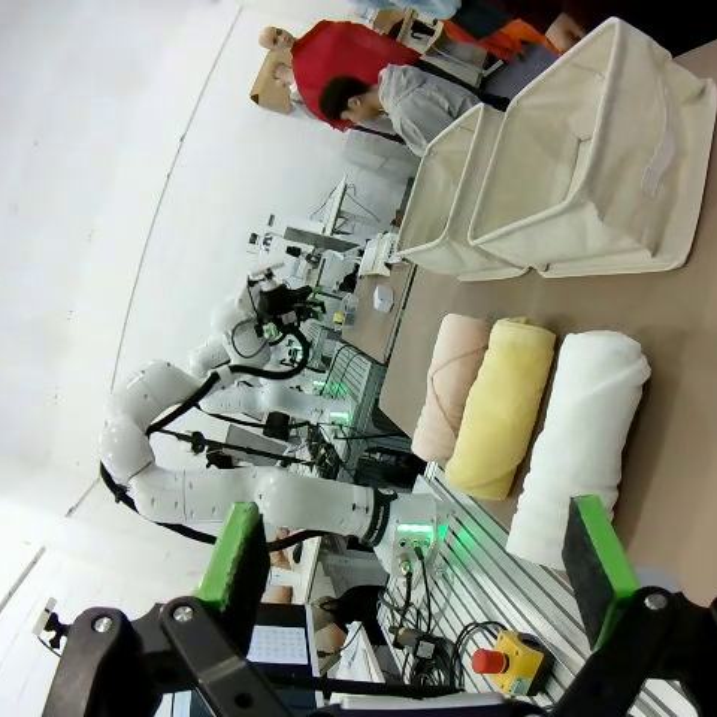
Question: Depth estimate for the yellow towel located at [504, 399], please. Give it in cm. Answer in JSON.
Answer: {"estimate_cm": 61.5}

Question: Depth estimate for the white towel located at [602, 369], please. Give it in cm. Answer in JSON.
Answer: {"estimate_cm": 44.2}

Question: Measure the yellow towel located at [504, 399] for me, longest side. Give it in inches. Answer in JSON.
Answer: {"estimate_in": 8.4}

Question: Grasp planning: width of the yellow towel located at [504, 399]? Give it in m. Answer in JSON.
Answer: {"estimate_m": 0.086}

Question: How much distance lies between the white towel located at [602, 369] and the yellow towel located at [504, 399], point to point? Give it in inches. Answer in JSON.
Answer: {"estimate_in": 7.3}

